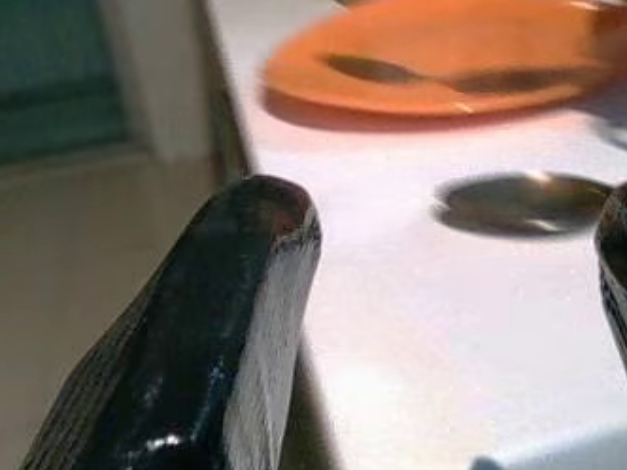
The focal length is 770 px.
Seen from the camera, of the surface at (446, 59) and the surface at (354, 321) the further one is the surface at (446, 59).
The straight-line distance between the surface at (269, 236) and the surface at (354, 321) is 171 mm.
In this image, the depth of the surface at (514, 402) is roughly 210 mm.
